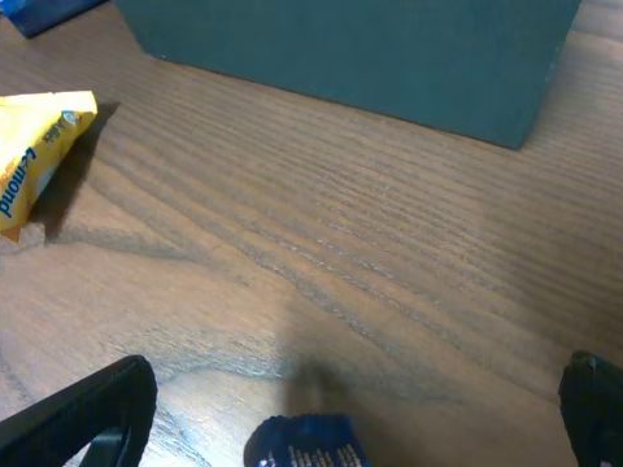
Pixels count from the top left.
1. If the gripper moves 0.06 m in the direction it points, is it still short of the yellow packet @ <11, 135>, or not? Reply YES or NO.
YES
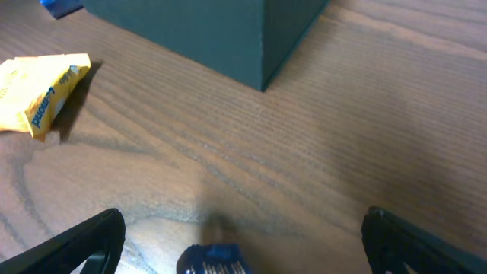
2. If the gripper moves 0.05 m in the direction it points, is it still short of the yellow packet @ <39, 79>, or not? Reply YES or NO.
YES
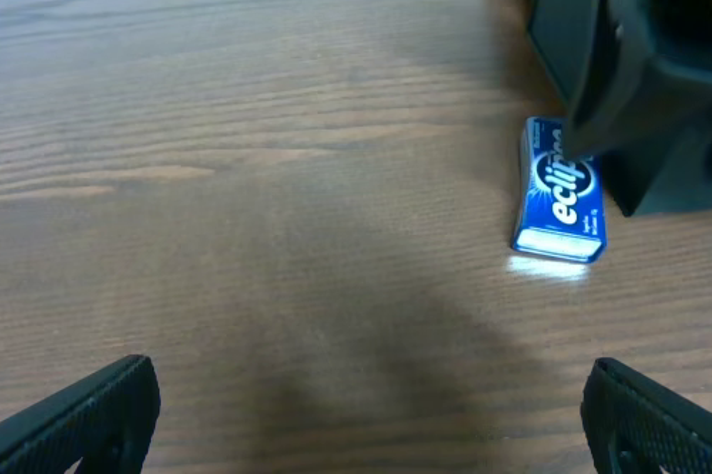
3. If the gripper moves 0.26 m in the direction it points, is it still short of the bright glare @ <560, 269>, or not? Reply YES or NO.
NO
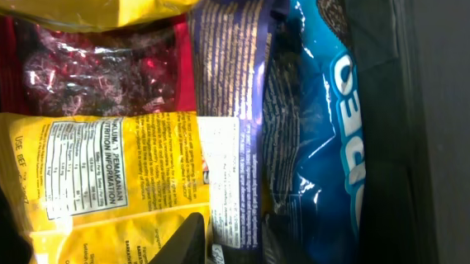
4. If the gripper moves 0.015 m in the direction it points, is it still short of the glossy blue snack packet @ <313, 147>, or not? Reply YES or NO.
YES
